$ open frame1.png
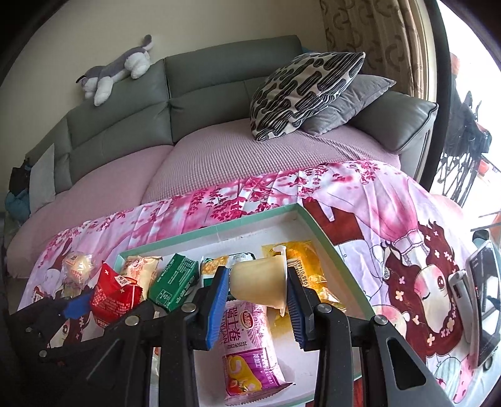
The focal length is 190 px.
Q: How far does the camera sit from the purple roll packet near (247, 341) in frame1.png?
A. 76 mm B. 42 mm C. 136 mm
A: C
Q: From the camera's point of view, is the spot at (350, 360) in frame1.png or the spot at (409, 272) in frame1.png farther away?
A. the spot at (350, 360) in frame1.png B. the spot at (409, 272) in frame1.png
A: B
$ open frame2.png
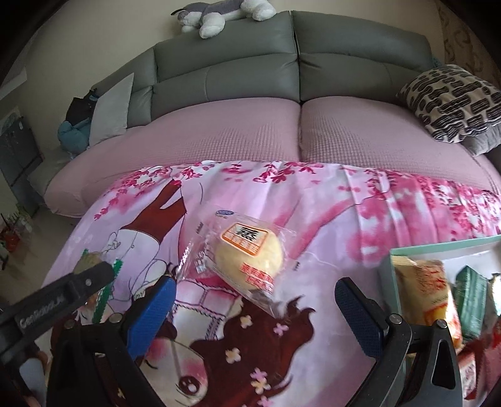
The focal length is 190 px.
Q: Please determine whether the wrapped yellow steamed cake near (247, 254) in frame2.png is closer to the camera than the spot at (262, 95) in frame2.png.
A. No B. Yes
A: B
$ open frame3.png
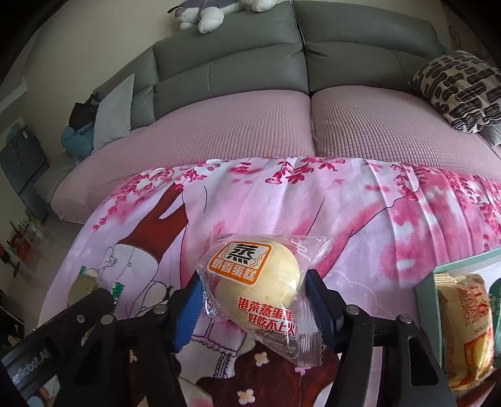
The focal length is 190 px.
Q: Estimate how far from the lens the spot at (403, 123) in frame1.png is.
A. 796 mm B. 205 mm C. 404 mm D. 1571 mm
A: C
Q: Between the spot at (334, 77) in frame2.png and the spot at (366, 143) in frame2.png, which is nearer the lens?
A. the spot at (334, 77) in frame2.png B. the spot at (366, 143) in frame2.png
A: B
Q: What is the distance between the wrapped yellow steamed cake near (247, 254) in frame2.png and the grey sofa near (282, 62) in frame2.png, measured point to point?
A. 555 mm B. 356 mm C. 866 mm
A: C
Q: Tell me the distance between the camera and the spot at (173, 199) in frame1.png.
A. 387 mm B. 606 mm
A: A
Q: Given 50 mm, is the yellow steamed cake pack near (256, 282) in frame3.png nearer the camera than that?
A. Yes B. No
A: B
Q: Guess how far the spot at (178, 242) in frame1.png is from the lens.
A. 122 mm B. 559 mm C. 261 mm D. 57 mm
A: C
